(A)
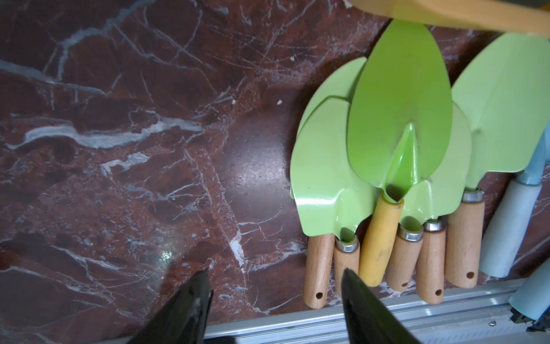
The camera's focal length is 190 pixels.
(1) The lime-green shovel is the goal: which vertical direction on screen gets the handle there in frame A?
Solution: Up
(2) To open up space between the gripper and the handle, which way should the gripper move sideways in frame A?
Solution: Left
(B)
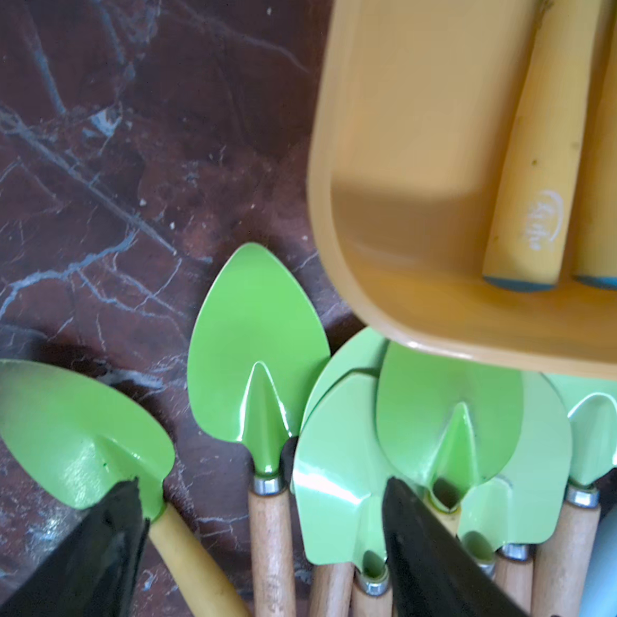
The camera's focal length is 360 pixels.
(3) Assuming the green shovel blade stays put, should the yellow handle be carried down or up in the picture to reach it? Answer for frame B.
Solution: Up
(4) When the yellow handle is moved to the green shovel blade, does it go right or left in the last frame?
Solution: Left
